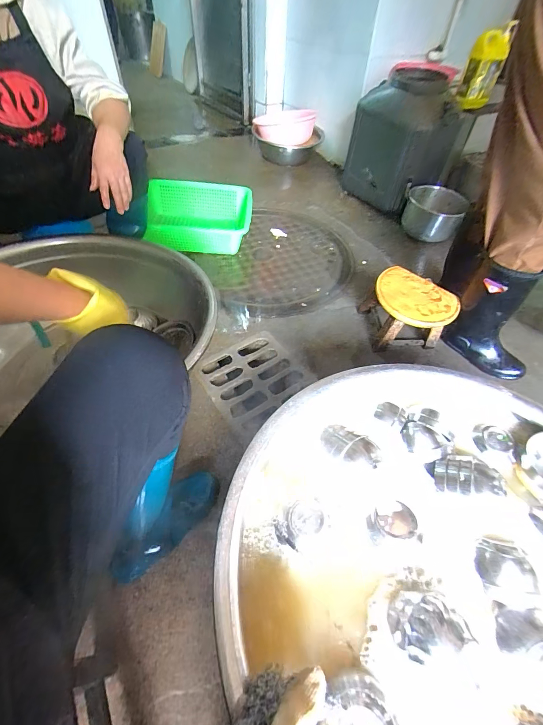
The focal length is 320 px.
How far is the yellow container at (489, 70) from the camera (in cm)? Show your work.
Edge pixels: (509, 21), (474, 110)
Real span: about 39.0 cm
Span in the image = sqrt((509 - 474)^2 + (110 - 21)^2) = 96 px
Distance from the camera = focal length * real span / span in the image = 320 * 39.0 / 96 = 130.0 cm
